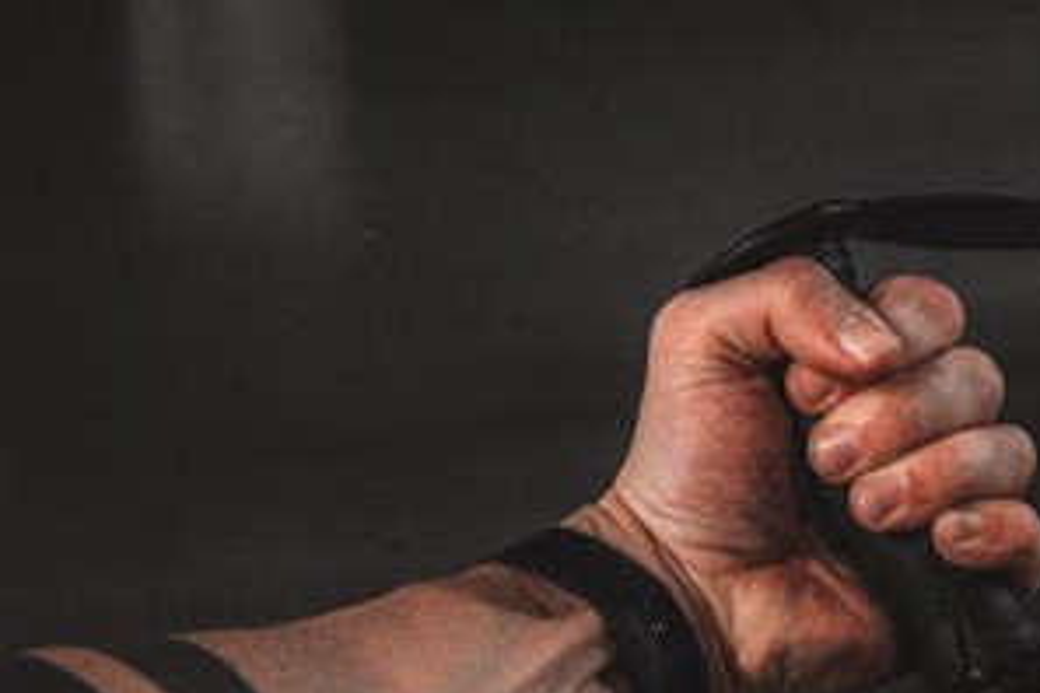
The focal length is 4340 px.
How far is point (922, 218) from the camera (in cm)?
110.6
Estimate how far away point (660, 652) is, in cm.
124.0
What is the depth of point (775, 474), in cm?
123.7
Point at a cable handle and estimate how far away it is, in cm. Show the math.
Position in the image: (898, 561)
Edges: (761, 232), (971, 687)
Size in pixels = sqrt((971 - 761)**2 + (687 - 232)**2) = 501 px
True size ~ 13.4 cm
Depth = focal length * true size / size in pixels = 4340 * 13.4 / 501 = 116.1 cm
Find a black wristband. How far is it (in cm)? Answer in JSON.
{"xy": [628, 631], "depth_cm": 124.1}
